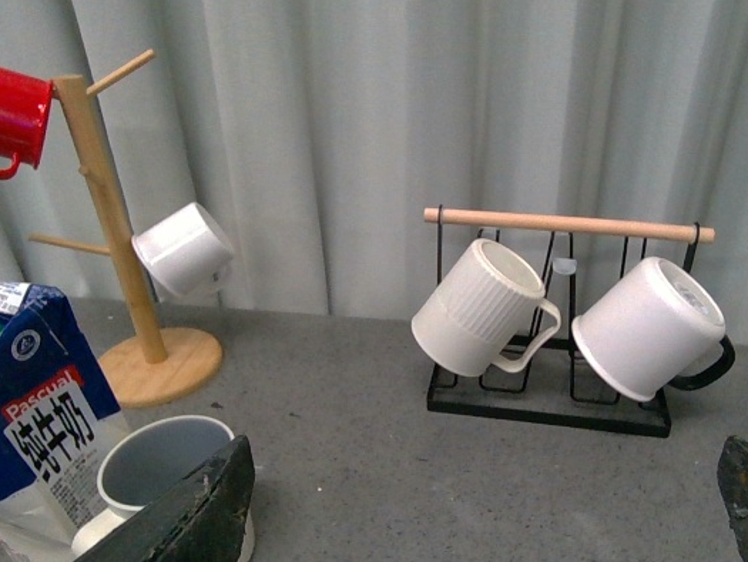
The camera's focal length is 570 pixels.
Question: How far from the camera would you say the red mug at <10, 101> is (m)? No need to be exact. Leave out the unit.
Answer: 0.42

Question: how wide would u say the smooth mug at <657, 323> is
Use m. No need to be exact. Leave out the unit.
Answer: 0.11

